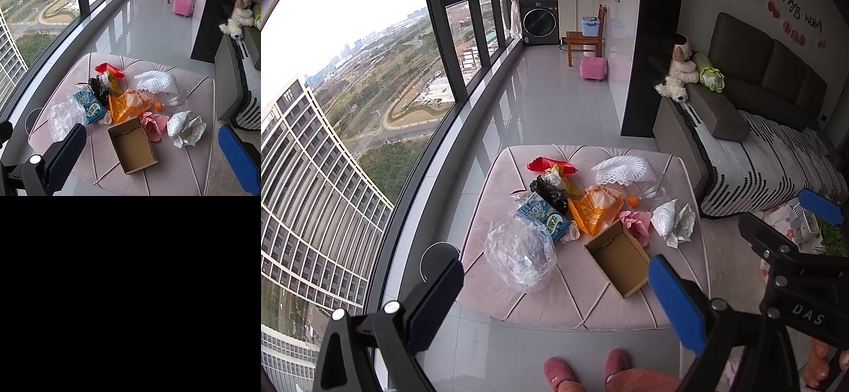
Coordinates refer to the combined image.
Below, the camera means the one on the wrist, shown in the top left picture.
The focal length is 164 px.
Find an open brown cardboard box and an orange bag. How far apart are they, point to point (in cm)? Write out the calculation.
Open brown cardboard box: at (132, 147), depth ≈ 51.5 cm
Orange bag: at (125, 106), depth ≈ 58.5 cm
Difference across the image ≈ 13.4 cm
Depth difference = 58.5 - 51.5 = 7.0 cm
Total distance = sqrt(difference across the image^2 + depth difference^2) = sqrt(13.4^2 + 7.0^2) = 15.1 cm
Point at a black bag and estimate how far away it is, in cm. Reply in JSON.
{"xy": [99, 88], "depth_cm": 60.6}
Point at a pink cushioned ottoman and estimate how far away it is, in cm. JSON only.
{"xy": [179, 188], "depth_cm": 42.7}
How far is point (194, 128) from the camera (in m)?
0.55
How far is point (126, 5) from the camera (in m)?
2.52
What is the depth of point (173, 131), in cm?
51.2
